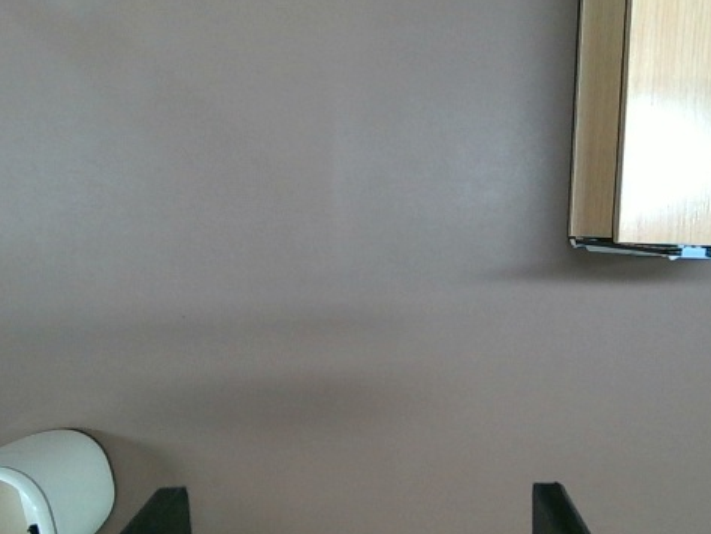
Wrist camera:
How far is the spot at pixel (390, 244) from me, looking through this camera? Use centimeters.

It's about 62.7 centimeters away.

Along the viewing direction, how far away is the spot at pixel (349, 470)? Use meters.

0.648 meters.

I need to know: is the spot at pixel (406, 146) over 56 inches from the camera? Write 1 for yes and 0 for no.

0

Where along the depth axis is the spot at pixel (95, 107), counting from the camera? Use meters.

Estimated at 0.649 meters.

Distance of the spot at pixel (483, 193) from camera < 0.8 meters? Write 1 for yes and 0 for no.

1

